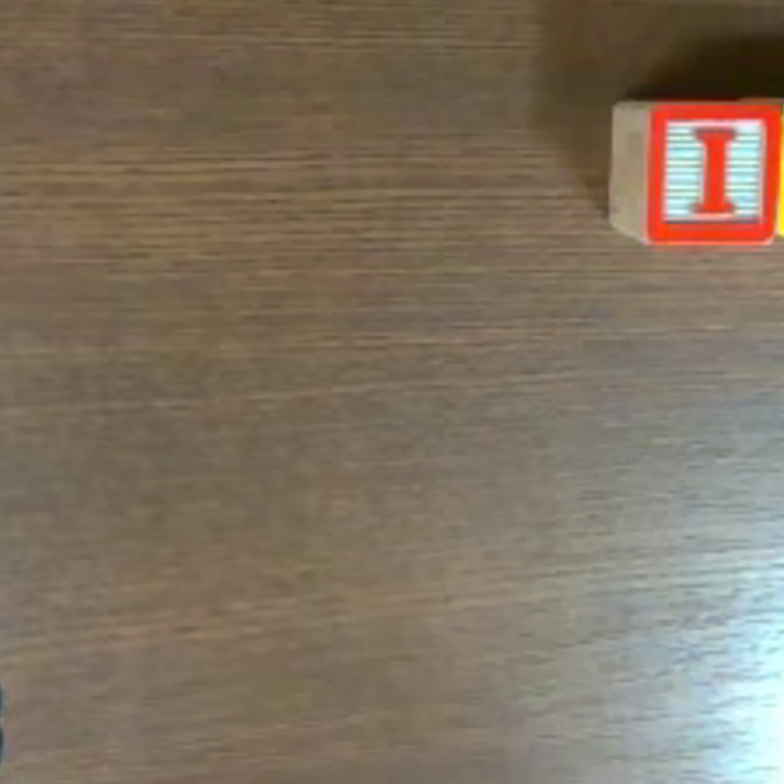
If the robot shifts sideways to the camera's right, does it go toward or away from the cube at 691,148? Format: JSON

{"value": "toward"}

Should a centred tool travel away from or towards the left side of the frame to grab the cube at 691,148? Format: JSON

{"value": "away from"}

